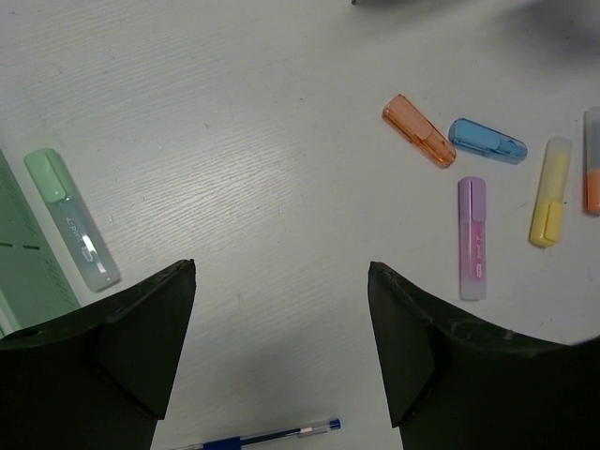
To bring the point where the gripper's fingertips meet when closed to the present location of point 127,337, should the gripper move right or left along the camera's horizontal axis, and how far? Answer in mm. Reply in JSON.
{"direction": "left", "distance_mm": 36}

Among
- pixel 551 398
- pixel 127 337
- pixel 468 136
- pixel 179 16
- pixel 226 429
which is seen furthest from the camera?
pixel 468 136

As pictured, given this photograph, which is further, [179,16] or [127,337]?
[179,16]

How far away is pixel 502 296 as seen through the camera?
0.359 meters

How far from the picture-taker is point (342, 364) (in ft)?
1.053

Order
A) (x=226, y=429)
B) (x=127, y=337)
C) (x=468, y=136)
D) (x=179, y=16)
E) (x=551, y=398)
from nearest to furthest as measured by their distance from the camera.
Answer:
(x=551, y=398) → (x=127, y=337) → (x=226, y=429) → (x=179, y=16) → (x=468, y=136)

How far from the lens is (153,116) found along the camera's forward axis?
0.314 metres

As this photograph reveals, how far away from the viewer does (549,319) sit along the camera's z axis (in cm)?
36.7

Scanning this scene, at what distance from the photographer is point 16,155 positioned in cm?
29.0

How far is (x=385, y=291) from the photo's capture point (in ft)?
0.391

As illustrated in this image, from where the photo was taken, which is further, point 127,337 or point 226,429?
point 226,429

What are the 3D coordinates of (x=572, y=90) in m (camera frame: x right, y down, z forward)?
(0.313, -0.154, 0.407)

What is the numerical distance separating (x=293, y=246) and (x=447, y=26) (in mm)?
287

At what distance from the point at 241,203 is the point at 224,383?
151 mm

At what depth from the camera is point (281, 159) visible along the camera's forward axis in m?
0.332

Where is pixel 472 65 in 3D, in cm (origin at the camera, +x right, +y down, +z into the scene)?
(19.0, -17.3, 38.5)

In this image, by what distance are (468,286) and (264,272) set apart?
193mm

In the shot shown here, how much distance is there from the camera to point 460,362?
0.215 ft

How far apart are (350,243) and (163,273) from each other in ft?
0.752

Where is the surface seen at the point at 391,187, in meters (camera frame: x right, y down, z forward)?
(0.093, -0.038, 0.349)

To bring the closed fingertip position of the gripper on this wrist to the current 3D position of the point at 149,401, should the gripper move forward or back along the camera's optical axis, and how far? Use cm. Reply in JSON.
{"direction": "back", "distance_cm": 4.4}

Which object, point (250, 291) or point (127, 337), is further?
point (250, 291)

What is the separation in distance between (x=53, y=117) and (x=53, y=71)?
0.040 m

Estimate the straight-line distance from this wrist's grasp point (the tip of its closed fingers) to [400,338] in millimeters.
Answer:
61

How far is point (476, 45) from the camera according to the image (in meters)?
0.389

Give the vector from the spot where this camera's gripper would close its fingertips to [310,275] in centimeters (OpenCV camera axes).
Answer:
(2.1, 2.4, 17.5)

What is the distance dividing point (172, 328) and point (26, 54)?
12.11 inches
